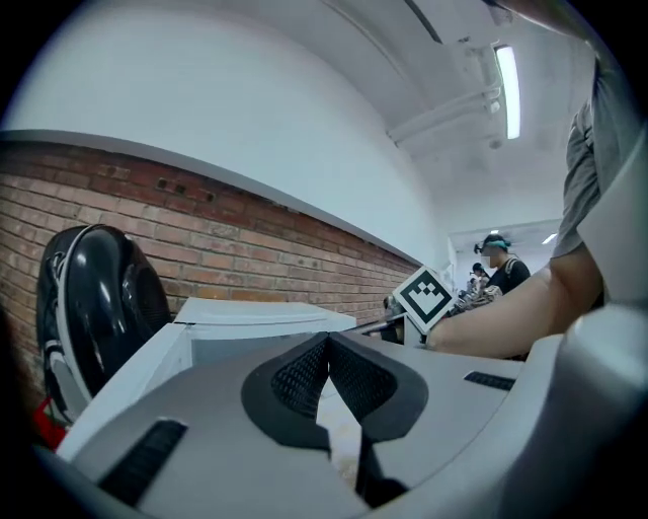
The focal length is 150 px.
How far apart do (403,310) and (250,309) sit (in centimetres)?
36.7

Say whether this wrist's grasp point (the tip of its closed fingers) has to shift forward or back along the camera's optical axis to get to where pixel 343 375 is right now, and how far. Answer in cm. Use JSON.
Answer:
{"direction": "back", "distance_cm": 2.6}

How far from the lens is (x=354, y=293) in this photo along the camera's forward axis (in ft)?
3.137

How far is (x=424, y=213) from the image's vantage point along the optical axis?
189.2 centimetres

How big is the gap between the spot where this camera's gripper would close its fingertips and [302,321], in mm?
270

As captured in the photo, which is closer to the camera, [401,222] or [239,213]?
[239,213]

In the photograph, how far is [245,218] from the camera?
1.810 feet

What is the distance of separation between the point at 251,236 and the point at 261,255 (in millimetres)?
86

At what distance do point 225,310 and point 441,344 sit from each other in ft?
1.400

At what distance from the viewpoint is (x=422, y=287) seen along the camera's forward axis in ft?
0.582

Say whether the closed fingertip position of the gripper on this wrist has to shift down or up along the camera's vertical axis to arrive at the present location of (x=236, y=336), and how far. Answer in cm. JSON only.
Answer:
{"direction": "down", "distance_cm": 9.4}

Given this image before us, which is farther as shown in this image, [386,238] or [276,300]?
[386,238]

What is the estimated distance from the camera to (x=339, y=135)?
2.545 ft

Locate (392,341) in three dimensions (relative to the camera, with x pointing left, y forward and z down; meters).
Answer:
(-0.085, 0.171, 0.105)

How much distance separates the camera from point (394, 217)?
1141mm

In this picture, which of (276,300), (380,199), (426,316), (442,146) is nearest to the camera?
(426,316)

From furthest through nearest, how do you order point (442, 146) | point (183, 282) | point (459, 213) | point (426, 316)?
point (459, 213), point (442, 146), point (183, 282), point (426, 316)

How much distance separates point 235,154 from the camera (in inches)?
15.98

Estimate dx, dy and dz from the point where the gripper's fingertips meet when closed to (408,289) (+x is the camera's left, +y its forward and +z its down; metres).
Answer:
(-0.100, 0.071, -0.014)

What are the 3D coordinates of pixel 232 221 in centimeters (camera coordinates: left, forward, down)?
(34.8, 51.9, -14.0)

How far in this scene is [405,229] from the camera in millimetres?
1284

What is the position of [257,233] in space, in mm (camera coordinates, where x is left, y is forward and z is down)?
(270, 584, -100)

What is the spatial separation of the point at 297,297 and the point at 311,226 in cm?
35.3

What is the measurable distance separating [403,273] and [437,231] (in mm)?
1655

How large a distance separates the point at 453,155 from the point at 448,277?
2252 millimetres

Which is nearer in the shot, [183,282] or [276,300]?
[183,282]

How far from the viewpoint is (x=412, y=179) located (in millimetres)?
1674
